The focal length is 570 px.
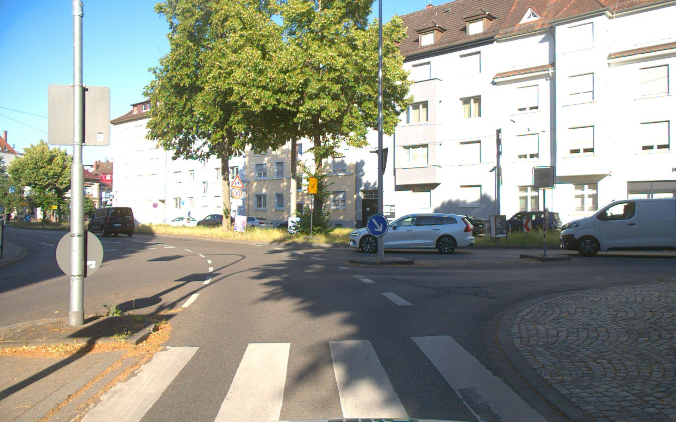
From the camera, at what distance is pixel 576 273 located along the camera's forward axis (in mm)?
14068

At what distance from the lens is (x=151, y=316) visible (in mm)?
8324

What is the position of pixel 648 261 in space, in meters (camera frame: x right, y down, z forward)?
(8.78, 1.49, 16.35)

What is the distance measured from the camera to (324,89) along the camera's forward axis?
91.8ft

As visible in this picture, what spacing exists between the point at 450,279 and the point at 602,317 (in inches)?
211

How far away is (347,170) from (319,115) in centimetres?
2051

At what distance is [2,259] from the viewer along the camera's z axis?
1965 centimetres

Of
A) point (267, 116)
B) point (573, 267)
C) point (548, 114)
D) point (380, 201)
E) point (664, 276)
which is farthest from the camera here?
point (380, 201)

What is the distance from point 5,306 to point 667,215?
18324 millimetres

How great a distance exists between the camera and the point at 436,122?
42939 millimetres

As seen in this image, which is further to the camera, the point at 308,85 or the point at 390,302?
the point at 308,85

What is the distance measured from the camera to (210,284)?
1202 centimetres

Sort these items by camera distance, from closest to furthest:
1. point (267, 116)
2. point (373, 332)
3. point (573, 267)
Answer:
1. point (373, 332)
2. point (573, 267)
3. point (267, 116)

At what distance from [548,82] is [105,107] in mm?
36018

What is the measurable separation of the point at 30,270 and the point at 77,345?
12096 mm

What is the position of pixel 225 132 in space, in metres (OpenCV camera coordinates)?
(-7.51, -4.56, 36.12)

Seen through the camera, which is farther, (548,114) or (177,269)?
(548,114)

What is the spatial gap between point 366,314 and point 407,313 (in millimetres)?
613

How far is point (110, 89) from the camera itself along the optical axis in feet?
24.4

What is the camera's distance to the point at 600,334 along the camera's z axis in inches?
257

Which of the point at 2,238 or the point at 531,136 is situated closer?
the point at 2,238

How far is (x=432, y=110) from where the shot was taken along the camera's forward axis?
142 ft

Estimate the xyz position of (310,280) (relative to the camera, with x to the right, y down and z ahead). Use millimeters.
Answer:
(-752, 1556, 12706)
